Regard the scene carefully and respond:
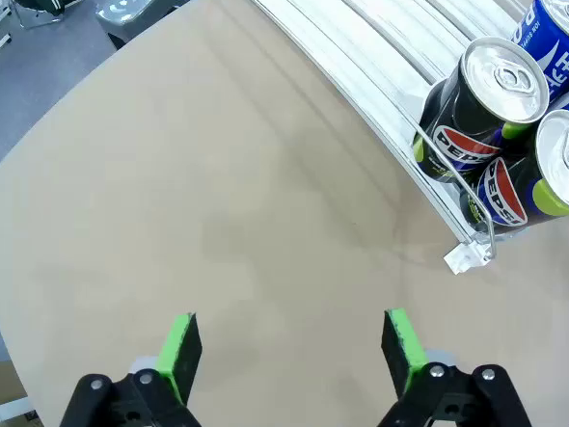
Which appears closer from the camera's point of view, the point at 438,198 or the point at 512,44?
the point at 512,44

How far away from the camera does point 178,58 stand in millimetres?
311

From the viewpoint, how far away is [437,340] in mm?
238

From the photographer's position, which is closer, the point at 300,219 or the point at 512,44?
the point at 512,44

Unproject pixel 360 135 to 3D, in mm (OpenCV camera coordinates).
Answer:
(61, -63, 272)

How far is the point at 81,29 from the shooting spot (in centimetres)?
151.7

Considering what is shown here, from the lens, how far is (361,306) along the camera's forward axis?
251 millimetres

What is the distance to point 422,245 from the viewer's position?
252 mm

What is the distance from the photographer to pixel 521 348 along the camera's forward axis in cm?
22.5

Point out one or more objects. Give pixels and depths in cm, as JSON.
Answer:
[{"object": "black cans", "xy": [483, 111], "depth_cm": 14.2}]

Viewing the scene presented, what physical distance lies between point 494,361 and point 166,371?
252 mm

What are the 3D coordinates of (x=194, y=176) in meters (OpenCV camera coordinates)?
(-0.076, -0.031, 0.285)

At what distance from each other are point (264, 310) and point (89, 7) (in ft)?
7.040

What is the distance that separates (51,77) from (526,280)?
6.808 ft

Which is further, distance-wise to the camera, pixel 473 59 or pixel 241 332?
pixel 241 332

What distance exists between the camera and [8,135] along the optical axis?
1.445 m

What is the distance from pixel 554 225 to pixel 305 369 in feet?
0.801

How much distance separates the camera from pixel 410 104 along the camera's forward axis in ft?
0.870
